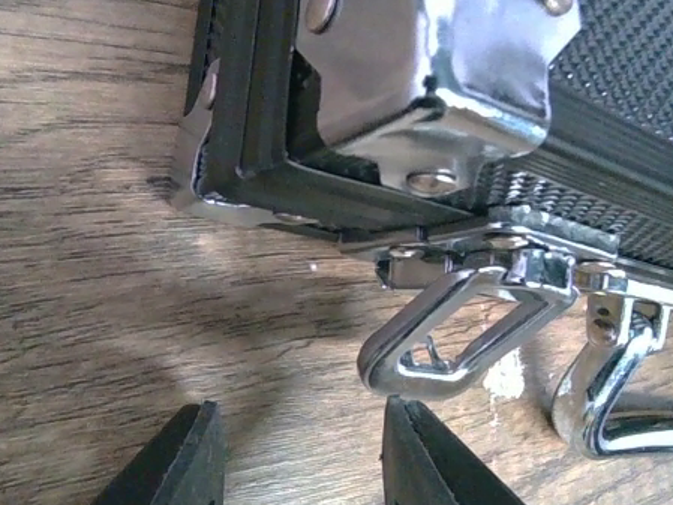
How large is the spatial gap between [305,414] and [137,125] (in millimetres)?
60

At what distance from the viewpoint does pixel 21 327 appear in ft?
0.277

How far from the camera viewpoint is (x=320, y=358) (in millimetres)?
114

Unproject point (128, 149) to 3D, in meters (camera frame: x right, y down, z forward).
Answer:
(-0.035, -0.017, 0.096)

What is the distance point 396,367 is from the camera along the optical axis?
0.323 feet

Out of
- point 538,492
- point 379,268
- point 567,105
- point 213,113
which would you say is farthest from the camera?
point 538,492

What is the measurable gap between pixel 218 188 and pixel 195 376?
1.47 inches

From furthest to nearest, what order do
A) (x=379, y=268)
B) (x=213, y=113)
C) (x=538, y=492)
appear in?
(x=538, y=492), (x=379, y=268), (x=213, y=113)

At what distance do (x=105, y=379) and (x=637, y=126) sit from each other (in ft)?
0.267

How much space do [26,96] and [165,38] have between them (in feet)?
0.088

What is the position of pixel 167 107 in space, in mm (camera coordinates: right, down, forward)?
(-30, -26, 101)

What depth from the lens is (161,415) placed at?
9.5 cm

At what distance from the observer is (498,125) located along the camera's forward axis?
0.177 ft

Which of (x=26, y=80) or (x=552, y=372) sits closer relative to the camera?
(x=26, y=80)

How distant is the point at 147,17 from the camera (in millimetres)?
100

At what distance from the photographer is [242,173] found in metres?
0.072

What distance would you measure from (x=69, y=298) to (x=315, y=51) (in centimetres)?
5.5

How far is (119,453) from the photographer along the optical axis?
0.299 ft

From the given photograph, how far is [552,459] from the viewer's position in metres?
0.151

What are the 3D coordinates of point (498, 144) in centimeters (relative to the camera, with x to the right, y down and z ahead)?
(1.5, -1.0, 5.6)

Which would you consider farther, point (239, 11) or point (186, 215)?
point (186, 215)

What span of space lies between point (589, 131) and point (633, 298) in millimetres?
78
